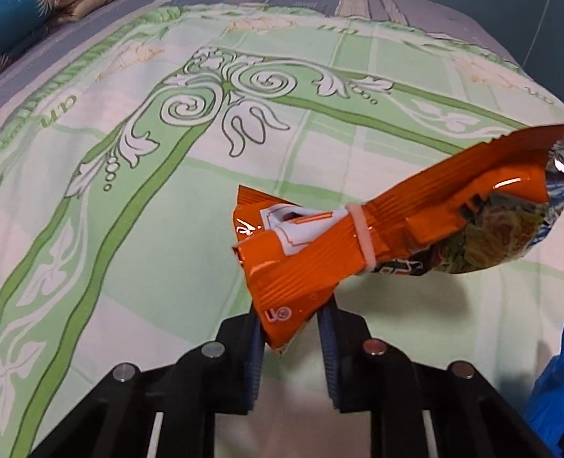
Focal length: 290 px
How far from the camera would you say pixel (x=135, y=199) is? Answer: 19.4 cm.
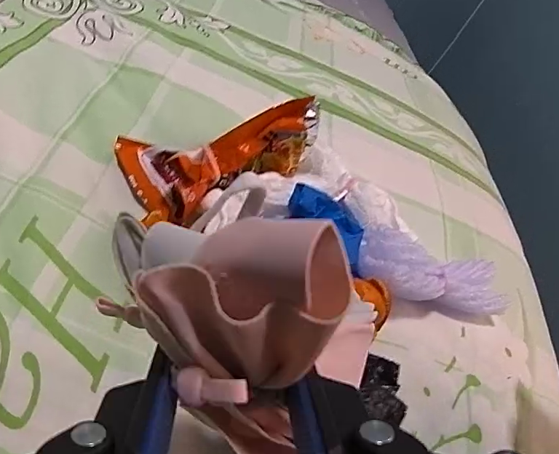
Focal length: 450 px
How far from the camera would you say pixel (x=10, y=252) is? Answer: 21.1 cm.
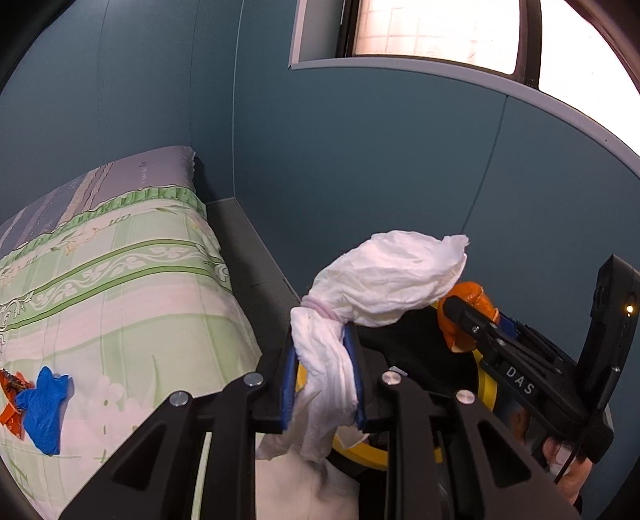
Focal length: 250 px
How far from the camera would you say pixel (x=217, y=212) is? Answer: 146.3 cm.
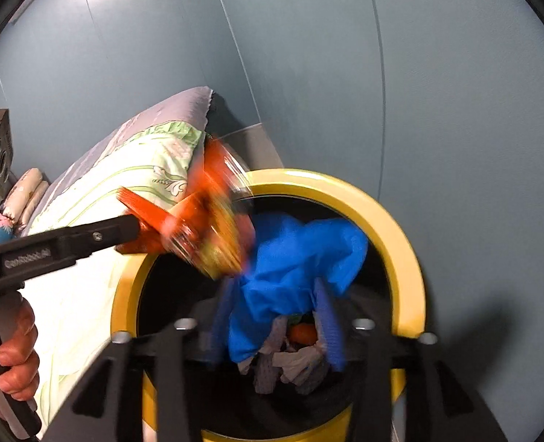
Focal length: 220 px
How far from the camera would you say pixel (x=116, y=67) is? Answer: 97.1 cm.
